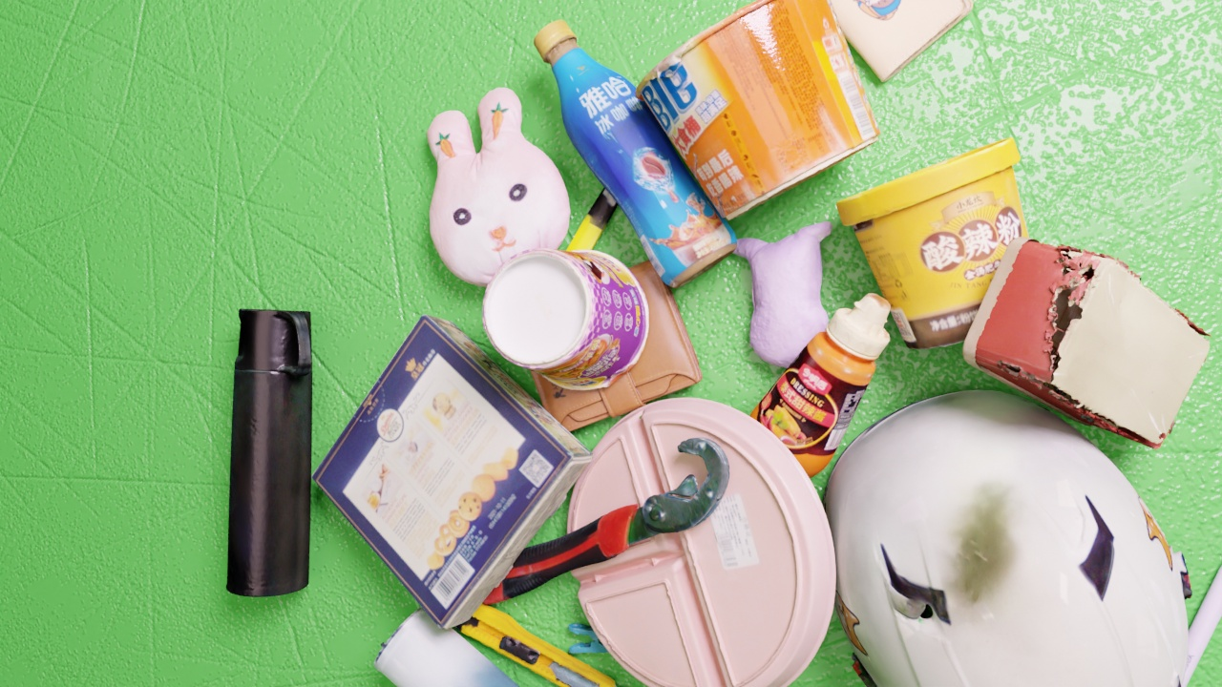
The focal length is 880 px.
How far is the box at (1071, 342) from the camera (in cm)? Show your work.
Opposite edges: (988, 287), (1191, 384)
Real size ≈ 13.9 cm
Size in pixels = sqrt((1191 - 988)^2 + (384 - 287)^2) = 225 px
Depth = focal length * real size / size in pixels = 880 * 13.9 / 225 = 54.4 cm
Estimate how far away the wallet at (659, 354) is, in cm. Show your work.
Opposite edges: (532, 380), (681, 316)
Real size ≈ 12.9 cm
Size in pixels = sqrt((681 - 532)^2 + (380 - 316)^2) = 162 px
Depth = focal length * real size / size in pixels = 880 * 12.9 / 162 = 70.1 cm
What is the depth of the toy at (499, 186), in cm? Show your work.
Opposite edges: (445, 111), (518, 254)
Real size ≈ 13.1 cm
Size in pixels = sqrt((518 - 445)^2 + (254 - 111)^2) = 161 px
Depth = focal length * real size / size in pixels = 880 * 13.1 / 161 = 71.6 cm
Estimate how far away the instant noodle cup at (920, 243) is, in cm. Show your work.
Opposite edges: (840, 220), (1019, 152)
Real size ≈ 13.0 cm
Size in pixels = sqrt((1019 - 840)^2 + (220 - 152)^2) = 191 px
Depth = focal length * real size / size in pixels = 880 * 13.0 / 191 = 59.9 cm
